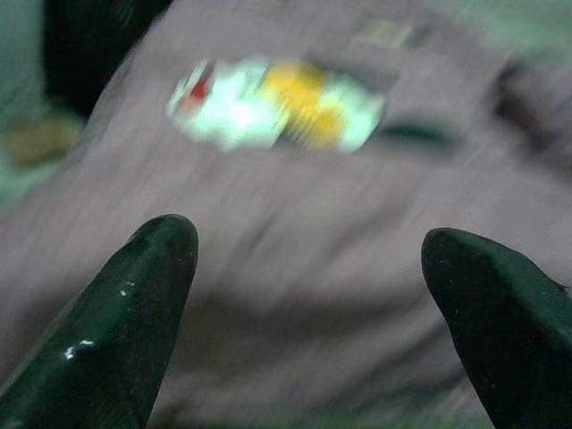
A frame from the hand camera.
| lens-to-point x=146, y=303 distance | 6.7 cm. |
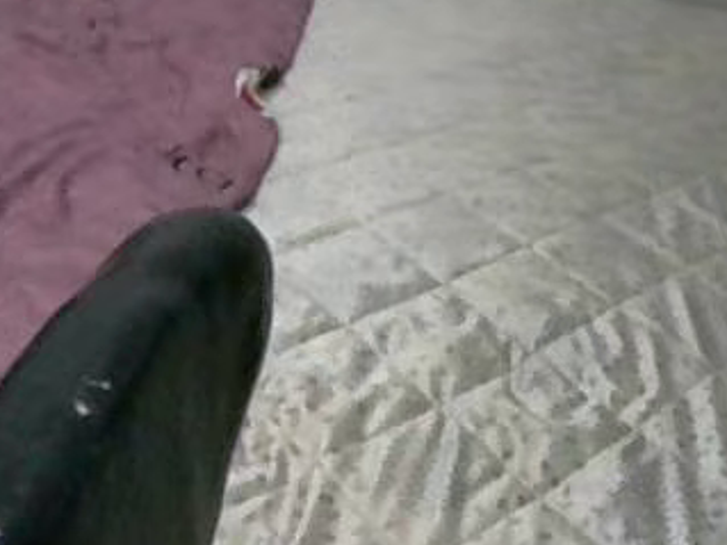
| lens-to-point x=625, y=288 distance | 75.8 cm. |
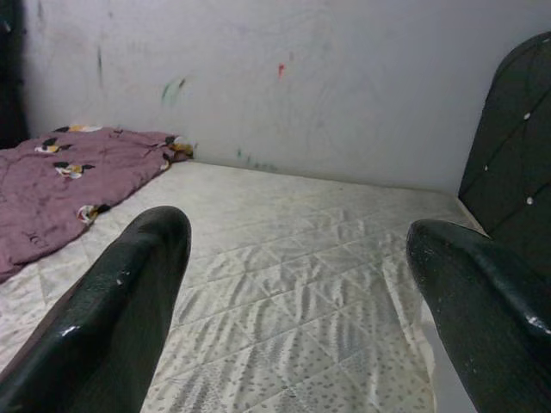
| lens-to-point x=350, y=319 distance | 68.8 cm. |
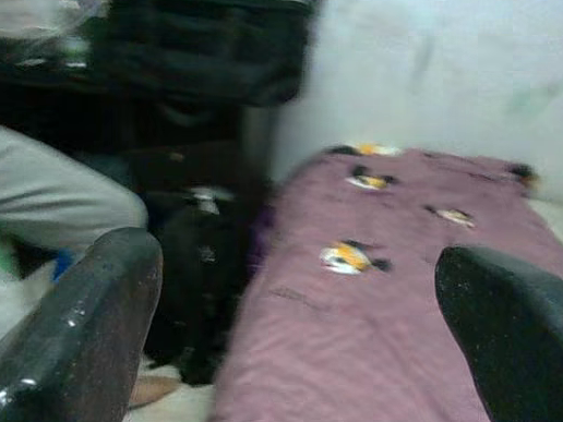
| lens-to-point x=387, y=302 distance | 74.2 cm. |
